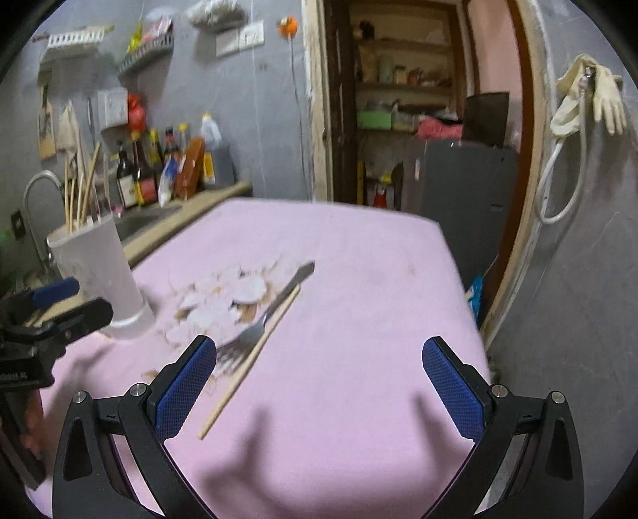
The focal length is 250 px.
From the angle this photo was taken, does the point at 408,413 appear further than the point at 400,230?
No

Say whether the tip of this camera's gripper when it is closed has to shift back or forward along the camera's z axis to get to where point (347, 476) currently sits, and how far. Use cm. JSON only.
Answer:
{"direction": "back", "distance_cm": 2.0}

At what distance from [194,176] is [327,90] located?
18.59 inches

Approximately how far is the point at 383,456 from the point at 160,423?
0.134 metres

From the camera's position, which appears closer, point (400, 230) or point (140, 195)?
point (400, 230)

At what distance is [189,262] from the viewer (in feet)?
1.098

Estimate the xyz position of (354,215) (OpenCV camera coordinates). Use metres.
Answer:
(0.069, -0.093, 0.437)

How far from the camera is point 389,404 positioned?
151 millimetres

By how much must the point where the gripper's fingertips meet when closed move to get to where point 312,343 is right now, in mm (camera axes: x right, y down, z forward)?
(-5, 30, 77)

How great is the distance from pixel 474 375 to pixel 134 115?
3.646ft

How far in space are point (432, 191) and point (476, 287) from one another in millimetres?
492

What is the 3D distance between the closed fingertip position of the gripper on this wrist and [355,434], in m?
0.079

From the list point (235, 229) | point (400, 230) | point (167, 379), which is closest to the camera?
point (167, 379)

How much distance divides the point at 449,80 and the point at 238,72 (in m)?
1.640

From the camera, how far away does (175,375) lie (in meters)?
0.072

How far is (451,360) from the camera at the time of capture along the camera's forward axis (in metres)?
0.082

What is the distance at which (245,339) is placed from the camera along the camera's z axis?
0.698 feet

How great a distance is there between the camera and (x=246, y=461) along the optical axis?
4.64 inches

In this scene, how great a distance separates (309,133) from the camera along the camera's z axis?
63.4 cm

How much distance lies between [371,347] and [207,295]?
0.623ft

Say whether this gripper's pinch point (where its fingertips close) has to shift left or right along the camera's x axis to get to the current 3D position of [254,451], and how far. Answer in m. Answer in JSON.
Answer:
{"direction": "left", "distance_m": 0.042}

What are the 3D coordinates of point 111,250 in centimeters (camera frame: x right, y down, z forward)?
(-19.9, -1.5, 17.7)

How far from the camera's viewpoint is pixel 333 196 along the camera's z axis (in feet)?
2.541

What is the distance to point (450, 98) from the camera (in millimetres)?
1329

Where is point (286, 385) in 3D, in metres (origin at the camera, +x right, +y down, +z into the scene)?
(-0.023, 0.091, 0.172)

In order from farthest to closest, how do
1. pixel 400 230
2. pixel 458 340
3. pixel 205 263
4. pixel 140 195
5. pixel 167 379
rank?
pixel 140 195 → pixel 400 230 → pixel 205 263 → pixel 458 340 → pixel 167 379

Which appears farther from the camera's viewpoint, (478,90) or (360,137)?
(360,137)
